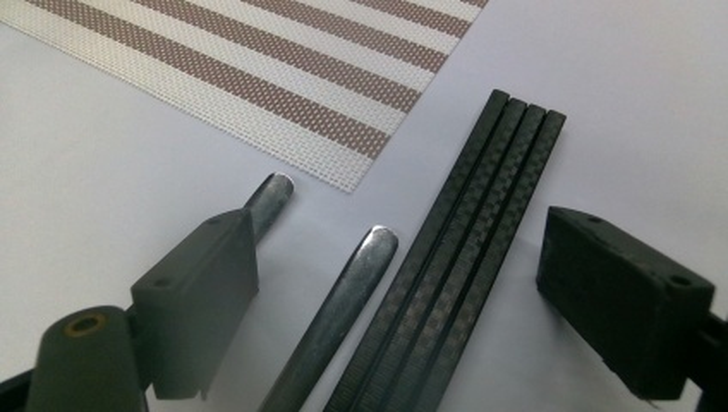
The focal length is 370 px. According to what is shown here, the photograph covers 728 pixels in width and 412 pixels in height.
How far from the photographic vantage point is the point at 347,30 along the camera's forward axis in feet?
0.499

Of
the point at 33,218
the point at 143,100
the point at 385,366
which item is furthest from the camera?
the point at 143,100

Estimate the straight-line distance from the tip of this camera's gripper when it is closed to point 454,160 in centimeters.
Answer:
3.1

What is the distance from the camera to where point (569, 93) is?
0.133m

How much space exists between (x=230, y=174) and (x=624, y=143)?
130 millimetres

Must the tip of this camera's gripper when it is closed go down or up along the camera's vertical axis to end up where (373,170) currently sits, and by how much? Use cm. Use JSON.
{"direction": "up", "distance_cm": 1.7}

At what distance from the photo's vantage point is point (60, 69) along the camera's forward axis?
0.478 feet

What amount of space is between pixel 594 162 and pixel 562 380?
2.71 inches

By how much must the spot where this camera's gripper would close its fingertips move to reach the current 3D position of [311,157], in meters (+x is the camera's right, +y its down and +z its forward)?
(-0.026, -0.022, 0.010)

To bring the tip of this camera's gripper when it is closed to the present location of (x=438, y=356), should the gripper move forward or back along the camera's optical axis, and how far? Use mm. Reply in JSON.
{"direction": "back", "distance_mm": 23}

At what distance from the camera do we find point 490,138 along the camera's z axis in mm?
119

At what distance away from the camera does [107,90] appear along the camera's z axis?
14.0 centimetres

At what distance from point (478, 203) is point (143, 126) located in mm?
116

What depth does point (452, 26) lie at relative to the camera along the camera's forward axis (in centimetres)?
15.2

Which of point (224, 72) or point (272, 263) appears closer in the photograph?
point (272, 263)

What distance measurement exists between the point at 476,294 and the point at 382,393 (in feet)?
0.110

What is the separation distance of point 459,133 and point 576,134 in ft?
0.128

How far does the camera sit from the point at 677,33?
0.484ft

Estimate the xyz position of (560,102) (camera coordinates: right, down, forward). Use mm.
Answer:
(70, -36, 132)

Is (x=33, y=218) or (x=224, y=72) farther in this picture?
(x=224, y=72)

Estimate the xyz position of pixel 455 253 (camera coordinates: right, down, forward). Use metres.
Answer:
(0.025, 0.013, 0.100)

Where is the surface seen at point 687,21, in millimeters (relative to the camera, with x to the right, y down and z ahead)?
(132, -74, 151)

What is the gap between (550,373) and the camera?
3.56 inches

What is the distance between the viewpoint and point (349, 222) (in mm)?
111

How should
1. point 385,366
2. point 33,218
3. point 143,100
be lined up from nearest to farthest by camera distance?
point 385,366 → point 33,218 → point 143,100

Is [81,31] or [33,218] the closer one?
[33,218]
